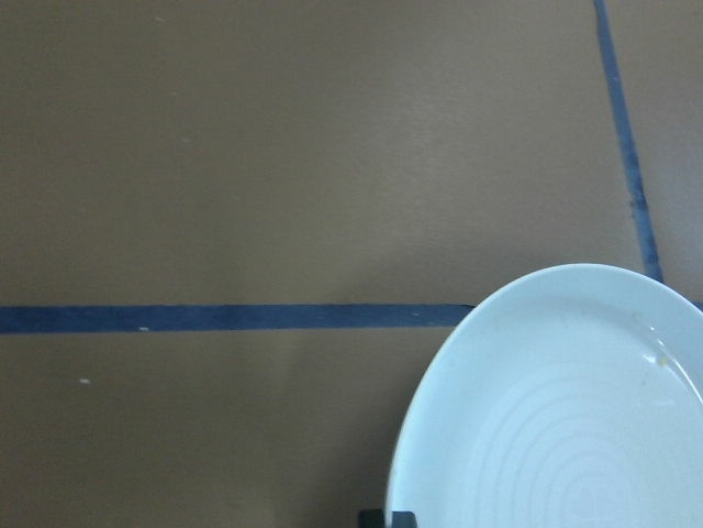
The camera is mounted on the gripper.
quick q: the point at column 575, row 213 farther from cam than the point at column 333, row 342?
1: Yes 2: No
Answer: 1
Looking at this photo, what's the depth of the point at column 454, row 338?
1: 12 centimetres 2: 18 centimetres 3: 27 centimetres 4: 8 centimetres
Answer: 2
Is the point at column 546, row 151 nearer the camera than the point at column 412, row 484, or is it the reverse?
1: the point at column 546, row 151 2: the point at column 412, row 484
Answer: 2
How long would a straight line from the point at column 649, row 387 to the point at column 412, row 484 be?
1: 12 centimetres 2: 25 centimetres 3: 17 centimetres
Answer: 1
